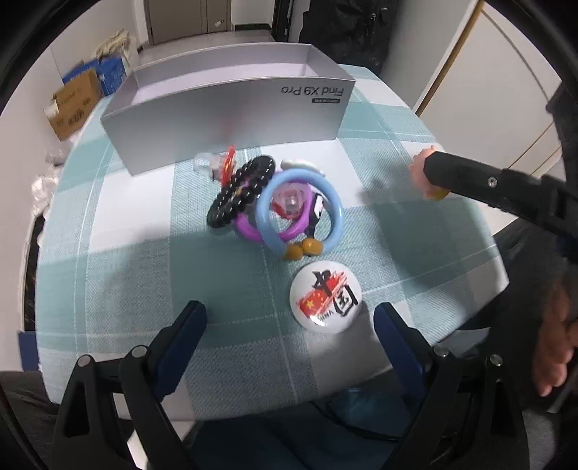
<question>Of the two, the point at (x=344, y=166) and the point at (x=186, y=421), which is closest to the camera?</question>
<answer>The point at (x=186, y=421).</answer>
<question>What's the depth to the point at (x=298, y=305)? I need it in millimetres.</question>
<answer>Roughly 116 mm.</answer>
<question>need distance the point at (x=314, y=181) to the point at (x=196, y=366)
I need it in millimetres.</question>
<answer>Roughly 126 mm.</answer>
